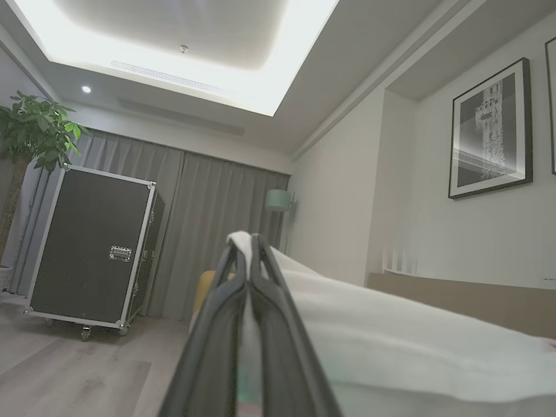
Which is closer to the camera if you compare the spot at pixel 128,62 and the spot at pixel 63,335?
the spot at pixel 63,335

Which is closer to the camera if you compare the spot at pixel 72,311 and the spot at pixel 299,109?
the spot at pixel 72,311

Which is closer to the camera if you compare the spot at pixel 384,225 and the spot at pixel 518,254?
the spot at pixel 518,254

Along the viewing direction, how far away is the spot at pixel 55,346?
5.5 feet

